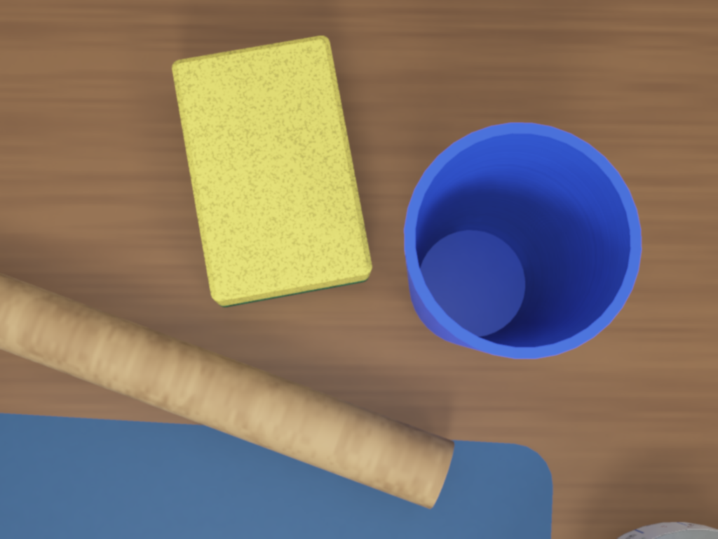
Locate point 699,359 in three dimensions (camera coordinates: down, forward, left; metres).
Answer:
(0.033, 0.420, -0.126)

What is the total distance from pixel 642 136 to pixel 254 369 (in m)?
0.170

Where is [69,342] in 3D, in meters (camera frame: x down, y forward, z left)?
(0.025, 0.389, 0.099)

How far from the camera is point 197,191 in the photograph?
39.5cm

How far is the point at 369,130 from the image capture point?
1.401ft

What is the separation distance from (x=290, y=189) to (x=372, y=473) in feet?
0.334

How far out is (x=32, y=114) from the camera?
1.391 ft

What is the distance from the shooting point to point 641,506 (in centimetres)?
41.3

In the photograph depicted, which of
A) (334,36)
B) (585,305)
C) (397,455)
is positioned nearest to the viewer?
(585,305)

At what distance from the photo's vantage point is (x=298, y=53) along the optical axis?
15.81 inches

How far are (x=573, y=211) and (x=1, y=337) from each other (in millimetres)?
198

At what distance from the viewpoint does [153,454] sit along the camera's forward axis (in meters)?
0.410

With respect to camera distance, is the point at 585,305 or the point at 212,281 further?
the point at 212,281

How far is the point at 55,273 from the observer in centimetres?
41.7

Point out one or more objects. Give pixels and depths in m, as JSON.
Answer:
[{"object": "cup", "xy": [521, 242], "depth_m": 0.406}]

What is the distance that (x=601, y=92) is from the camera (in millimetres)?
432

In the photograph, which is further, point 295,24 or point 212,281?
point 295,24
